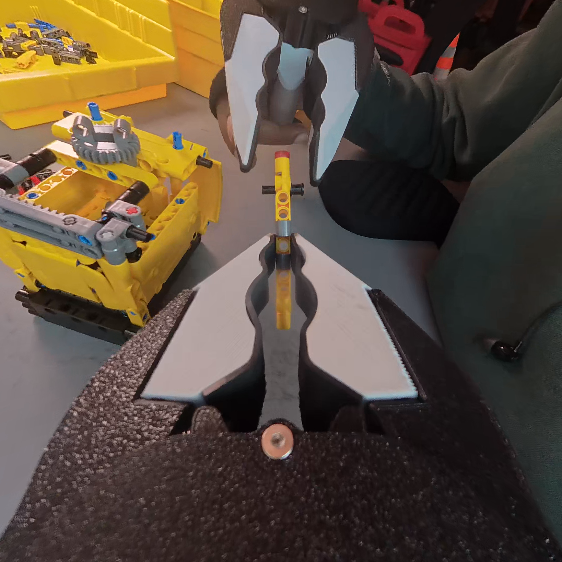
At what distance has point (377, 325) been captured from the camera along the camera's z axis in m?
0.08

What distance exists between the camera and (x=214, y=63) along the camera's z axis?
1.163ft

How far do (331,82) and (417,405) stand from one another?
6.77 inches

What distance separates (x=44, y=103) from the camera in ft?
0.87

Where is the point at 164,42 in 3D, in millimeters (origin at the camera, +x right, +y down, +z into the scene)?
(-146, -301, 333)

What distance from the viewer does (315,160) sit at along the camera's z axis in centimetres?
14.7

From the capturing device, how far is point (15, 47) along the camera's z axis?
351 millimetres

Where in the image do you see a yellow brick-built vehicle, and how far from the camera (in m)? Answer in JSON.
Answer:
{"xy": [98, 222], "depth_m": 0.115}

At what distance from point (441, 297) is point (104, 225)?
24.7 cm

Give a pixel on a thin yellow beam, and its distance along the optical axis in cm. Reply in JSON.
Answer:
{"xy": [283, 201], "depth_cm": 13.5}

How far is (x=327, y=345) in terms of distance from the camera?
7.7cm

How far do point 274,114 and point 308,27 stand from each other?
2.36 inches

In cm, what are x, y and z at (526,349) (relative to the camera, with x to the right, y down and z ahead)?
(15.7, 4.3, 17.6)

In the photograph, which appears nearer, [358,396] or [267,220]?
[358,396]

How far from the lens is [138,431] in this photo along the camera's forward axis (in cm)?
5.9

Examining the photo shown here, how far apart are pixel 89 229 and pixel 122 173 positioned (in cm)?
3.9

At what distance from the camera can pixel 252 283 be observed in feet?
0.32

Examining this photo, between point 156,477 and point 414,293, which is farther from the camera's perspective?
point 414,293

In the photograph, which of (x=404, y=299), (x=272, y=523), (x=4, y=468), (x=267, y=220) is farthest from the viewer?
(x=267, y=220)
